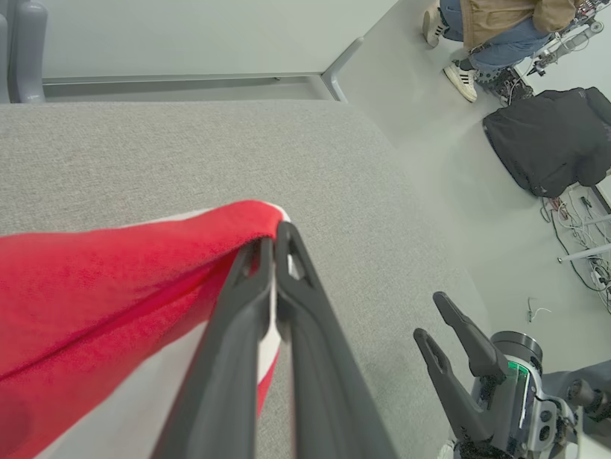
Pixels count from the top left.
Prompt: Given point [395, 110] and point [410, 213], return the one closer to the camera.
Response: point [410, 213]

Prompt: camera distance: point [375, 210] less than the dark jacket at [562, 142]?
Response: yes

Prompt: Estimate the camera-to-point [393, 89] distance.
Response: 1.67 m

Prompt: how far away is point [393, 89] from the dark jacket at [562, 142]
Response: 0.80 m

